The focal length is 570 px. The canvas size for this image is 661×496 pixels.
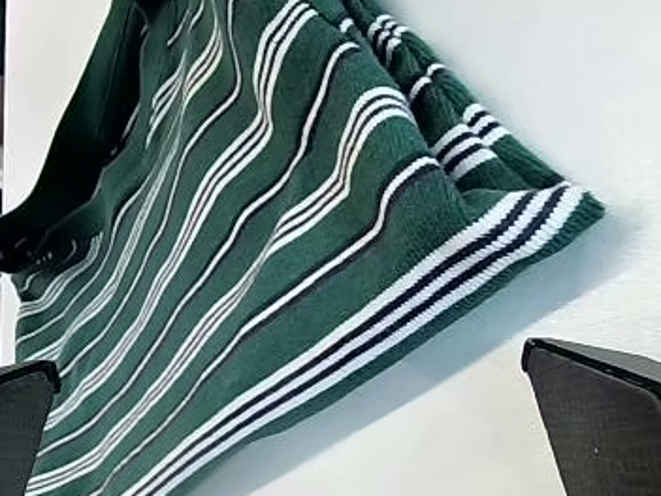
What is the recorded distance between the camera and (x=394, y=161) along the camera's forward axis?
13.8cm

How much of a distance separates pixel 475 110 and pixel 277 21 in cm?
7.8

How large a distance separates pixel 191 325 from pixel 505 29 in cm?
13.6

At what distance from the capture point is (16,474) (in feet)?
0.25

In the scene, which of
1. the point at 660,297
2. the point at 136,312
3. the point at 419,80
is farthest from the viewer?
the point at 136,312

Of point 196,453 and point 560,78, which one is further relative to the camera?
point 196,453

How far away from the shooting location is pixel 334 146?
0.16 m

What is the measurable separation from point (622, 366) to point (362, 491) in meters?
0.09

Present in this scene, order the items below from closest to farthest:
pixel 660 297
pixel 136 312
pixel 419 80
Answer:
1. pixel 660 297
2. pixel 419 80
3. pixel 136 312

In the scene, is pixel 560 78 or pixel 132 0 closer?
pixel 560 78

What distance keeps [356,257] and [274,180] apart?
0.173ft

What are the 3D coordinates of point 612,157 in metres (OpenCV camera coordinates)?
(0.052, -0.016, 0.119)

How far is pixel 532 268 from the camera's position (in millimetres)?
124

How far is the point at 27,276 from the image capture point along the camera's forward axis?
370mm

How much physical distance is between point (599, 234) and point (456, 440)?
0.167ft

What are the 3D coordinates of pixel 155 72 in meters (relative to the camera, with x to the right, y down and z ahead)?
(-0.089, -0.087, 0.298)

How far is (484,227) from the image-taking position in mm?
122

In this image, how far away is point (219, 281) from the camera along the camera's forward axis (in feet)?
0.67

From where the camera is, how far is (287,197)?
17.9 cm

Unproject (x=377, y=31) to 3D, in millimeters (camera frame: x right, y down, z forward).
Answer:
(12, -57, 168)

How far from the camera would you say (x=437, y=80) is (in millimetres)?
148

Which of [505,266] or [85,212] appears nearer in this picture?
[505,266]
